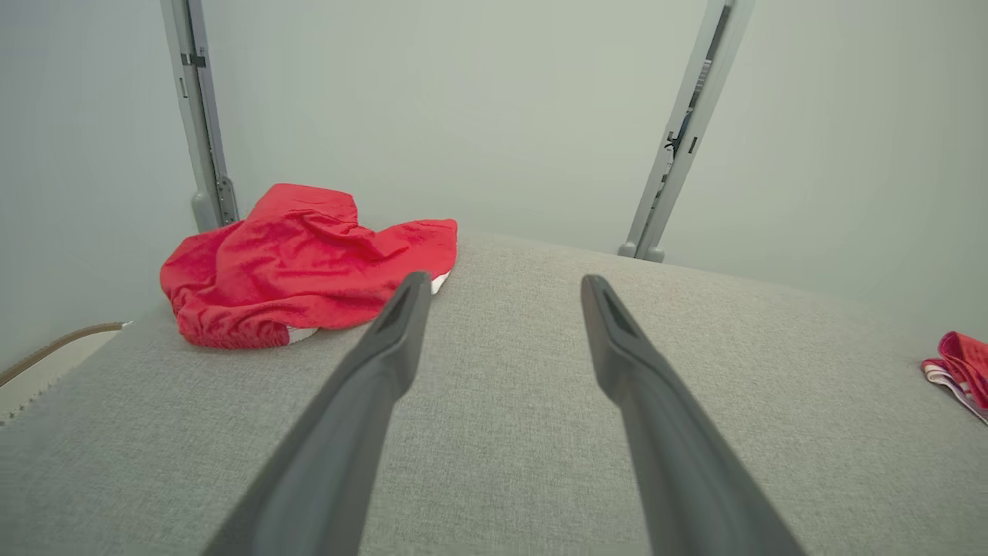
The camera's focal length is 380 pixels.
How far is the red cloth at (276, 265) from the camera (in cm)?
35.6
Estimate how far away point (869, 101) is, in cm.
70.4
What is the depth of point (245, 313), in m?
0.263
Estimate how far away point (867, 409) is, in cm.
31.4
